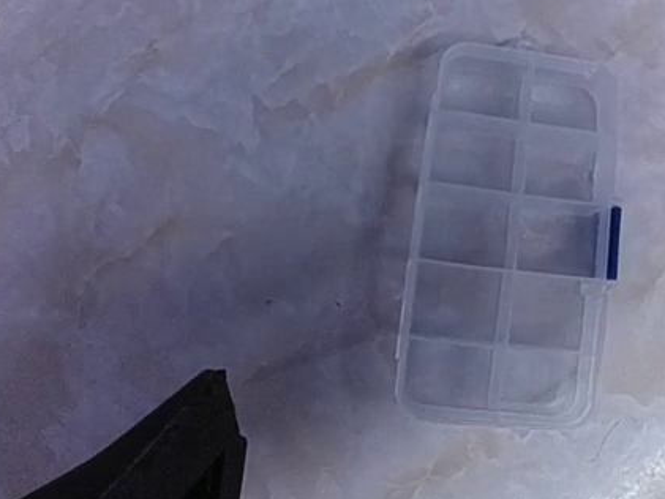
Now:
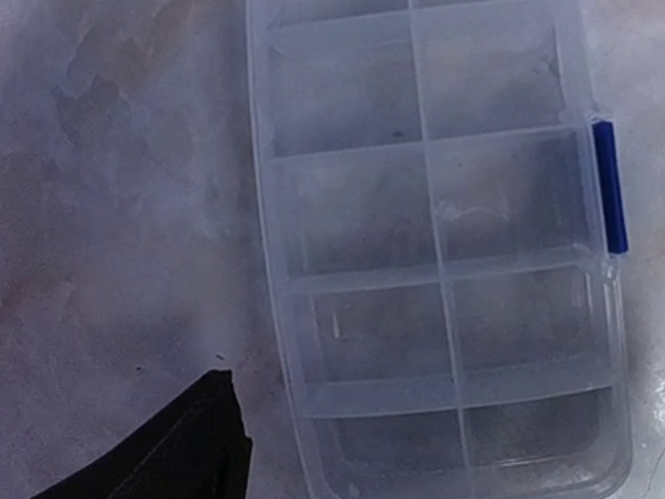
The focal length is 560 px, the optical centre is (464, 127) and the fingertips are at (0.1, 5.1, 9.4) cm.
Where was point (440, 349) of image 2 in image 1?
[491, 319]
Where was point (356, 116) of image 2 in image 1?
[470, 174]
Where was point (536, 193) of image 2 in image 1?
[567, 242]
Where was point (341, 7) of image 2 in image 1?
[476, 107]
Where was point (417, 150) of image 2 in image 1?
[509, 198]
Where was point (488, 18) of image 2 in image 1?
[561, 137]
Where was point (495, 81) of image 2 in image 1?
[556, 175]
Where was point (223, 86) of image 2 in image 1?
[388, 134]
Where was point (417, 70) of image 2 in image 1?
[516, 156]
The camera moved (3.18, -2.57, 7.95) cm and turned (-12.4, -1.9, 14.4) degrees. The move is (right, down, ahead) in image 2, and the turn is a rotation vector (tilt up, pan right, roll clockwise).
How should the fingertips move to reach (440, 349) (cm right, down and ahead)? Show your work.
Match in image 1: (491, 319)
Lens distortion: small
Without the rotation = (491, 319) rotated by (12.4, 1.9, -14.4) degrees = (538, 178)
Parallax in y = 178 - 349 = -171 px
Pixels from centre = 178 - 127 = 51 px
Depth = (focal length · move down - pixels from centre · move ahead) / parallax = (560 · (-2.57) - 51 · 7.95) / (-171) = (-1439.2 - 405.45) / (-171) = -1844.65 / (-171) = 10.8 cm
Right of the camera ≈ -0.5 cm
Down from the camera ≈ 4.5 cm
From the fingertips = (right, down, depth) - fingertips = (-0.5, 4.5, 10.8) - (0.1, 5.1, 9.4) = (-0.6, -0.6, 1.4) cm
Between the fingers? maybe
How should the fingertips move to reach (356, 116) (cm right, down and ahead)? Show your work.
Match in image 1: (470, 174)
Lens distortion: small
Without the rotation = (470, 174) rotated by (12.4, 1.9, -14.4) degrees = (485, 48)
Parallax in x = 485 - 356 = 129 px
Pixels from centre = 485 - 464 = 21 px
Depth = (focal length · move right - pixels from centre · move ahead) / parallax = (560 · 3.18 - 21 · 7.95) / 129 = (1780.8 - 166.95) / 129 = 1613.85 / 129 = 12.5 cm
Right of the camera = (x - centre x) · depth / focal length = (356 - 464) · 12.5 / 560 = -2.4 cm
Down from the camera = (y - centre y) · depth / focal length = (116 - 127) · 12.5 / 560 = -0.2 cm
From the fingertips = (right, down, depth) - fingertips = (-2.4, -0.2, 12.5) - (0.1, 5.1, 9.4) = (-2.5, -5.3, 3.1) cm
Between the fingers? no
